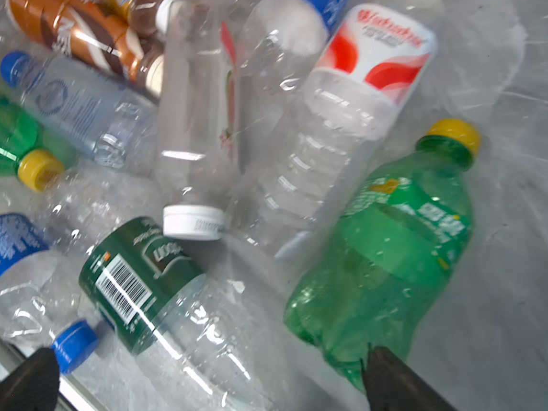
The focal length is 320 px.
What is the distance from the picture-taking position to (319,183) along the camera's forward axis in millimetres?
202

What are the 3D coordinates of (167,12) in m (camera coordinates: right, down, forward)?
(-0.087, -0.148, 0.241)

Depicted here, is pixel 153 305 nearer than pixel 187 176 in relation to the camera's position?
Yes

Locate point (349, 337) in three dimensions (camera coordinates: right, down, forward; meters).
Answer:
(0.034, 0.060, 0.173)

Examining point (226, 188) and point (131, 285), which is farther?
point (226, 188)

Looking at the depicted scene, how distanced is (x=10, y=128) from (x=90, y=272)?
14.3 cm

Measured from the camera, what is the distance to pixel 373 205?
0.194 m

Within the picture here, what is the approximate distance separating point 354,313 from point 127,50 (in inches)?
9.29

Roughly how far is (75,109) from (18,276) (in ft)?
0.386

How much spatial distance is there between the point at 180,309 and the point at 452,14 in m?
0.281

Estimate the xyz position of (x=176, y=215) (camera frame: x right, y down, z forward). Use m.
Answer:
(-0.064, 0.006, 0.200)

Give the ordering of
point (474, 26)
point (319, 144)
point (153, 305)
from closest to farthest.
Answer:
point (153, 305), point (319, 144), point (474, 26)

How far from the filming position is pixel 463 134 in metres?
0.220

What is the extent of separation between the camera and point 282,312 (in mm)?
236

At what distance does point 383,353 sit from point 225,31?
19.8cm

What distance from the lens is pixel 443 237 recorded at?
18.6cm

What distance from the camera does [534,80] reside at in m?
0.254

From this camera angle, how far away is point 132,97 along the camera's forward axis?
21.7cm

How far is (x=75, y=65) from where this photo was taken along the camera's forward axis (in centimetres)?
21.9

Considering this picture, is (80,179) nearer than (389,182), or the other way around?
(389,182)

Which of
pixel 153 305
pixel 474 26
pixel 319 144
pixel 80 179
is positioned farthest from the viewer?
pixel 474 26

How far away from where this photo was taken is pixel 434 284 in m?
0.184

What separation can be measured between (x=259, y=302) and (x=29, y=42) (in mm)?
302
